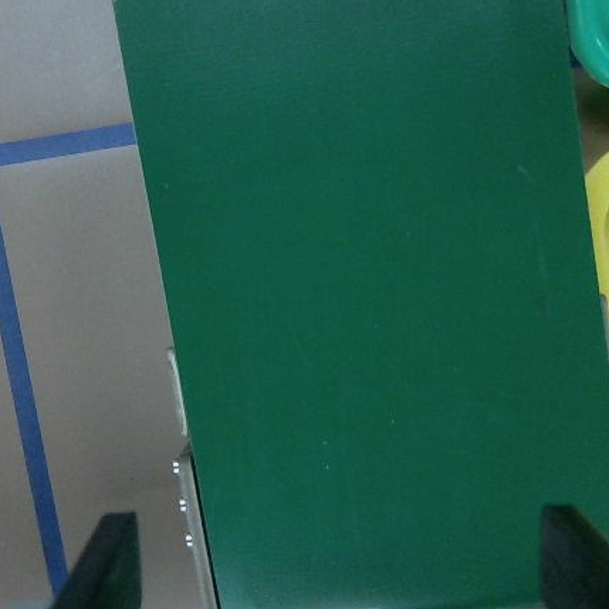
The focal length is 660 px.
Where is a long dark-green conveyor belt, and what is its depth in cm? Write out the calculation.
Location: (355, 110)
Edges: (166, 296), (589, 240)
Apparent size = √((589 − 166)² + (296 − 240)²) = 427 px
True size ≈ 14.6 cm
Distance from the camera = focal length × true size / apparent size = 660 × 14.6 / 427 = 22.6 cm
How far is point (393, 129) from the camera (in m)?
0.225
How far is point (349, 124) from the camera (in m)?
0.225
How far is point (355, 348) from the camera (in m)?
0.232
